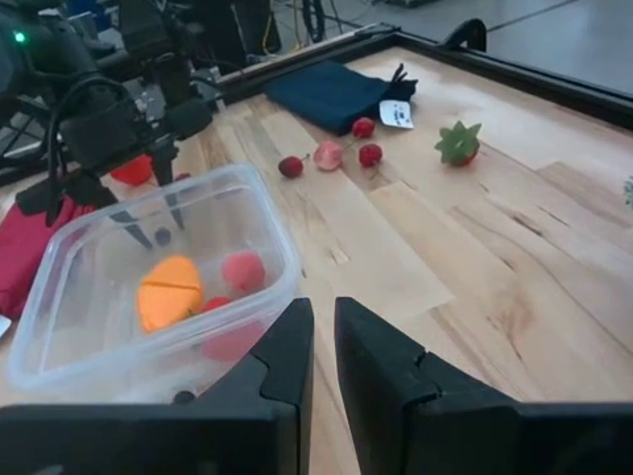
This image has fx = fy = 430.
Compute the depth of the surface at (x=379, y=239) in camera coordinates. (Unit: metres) The depth is 0.346 metres.
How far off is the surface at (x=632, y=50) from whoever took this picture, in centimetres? Close to 242.0 centimetres.
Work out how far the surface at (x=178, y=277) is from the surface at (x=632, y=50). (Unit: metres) About 2.954 metres.
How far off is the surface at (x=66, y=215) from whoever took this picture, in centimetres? About 47.7 centimetres.
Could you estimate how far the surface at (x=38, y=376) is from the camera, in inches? The surface at (x=38, y=376) sits about 8.1 inches away.
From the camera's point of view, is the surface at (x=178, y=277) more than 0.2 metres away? Yes
